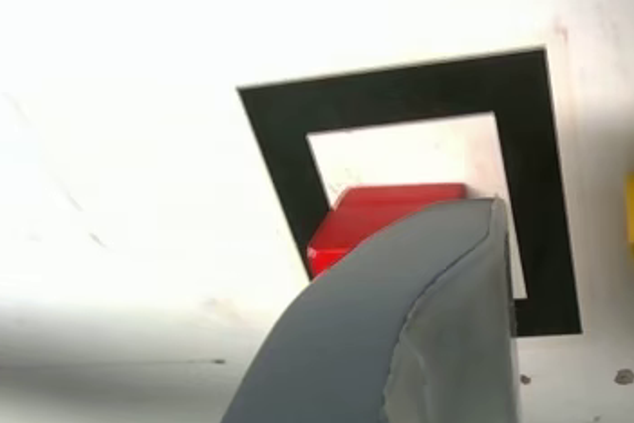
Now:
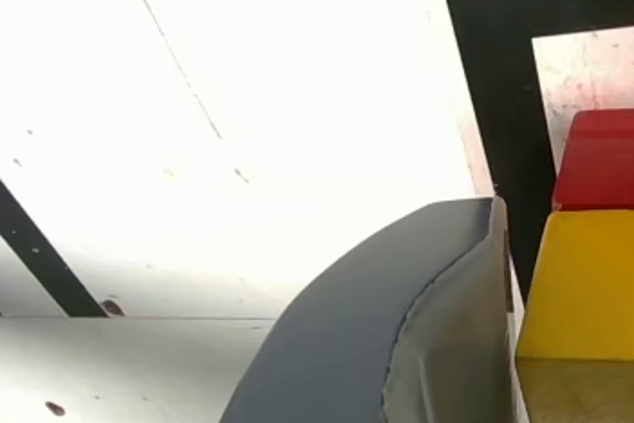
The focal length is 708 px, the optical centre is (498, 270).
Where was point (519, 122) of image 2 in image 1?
[307, 195]
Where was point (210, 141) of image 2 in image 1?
[71, 214]
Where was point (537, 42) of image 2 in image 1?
[311, 137]
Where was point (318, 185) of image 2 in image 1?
[160, 247]
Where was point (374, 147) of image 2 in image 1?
[201, 216]
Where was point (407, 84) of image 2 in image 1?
[221, 168]
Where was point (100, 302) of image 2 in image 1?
out of view
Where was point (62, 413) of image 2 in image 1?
out of view
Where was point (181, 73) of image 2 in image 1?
[46, 160]
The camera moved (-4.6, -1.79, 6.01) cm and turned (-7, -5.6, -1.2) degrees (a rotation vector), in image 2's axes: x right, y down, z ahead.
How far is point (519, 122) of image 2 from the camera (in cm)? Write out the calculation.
Same point in image 1: (307, 195)
Lens distortion: small
With the camera's turn undone = (307, 195) rotated by (7, 5.6, 1.2) degrees = (379, 105)
Disparity in x = 379 - 519 = -140 px
Pixels from centre = 379 - 498 = -119 px
Depth = (focal length * move right - pixels from centre * move ahead) / disparity = (708 * (-4.6) - (-119) * 6.01) / (-140) = (-3256.8 - (-715.19)) / (-140) = -2541.61 / (-140) = 18.2 cm
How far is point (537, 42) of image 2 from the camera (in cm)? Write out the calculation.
Same point in image 1: (311, 137)
Lens distortion: small
With the camera's turn undone = (311, 137) rotated by (7, 5.6, 1.2) degrees = (383, 45)
Disparity in x = 383 - 537 = -154 px
Pixels from centre = 383 - 498 = -115 px
Depth = (focal length * move right - pixels from centre * move ahead) / disparity = (708 * (-4.6) - (-115) * 6.01) / (-154) = (-3256.8 - (-691.15)) / (-154) = -2565.65 / (-154) = 16.7 cm
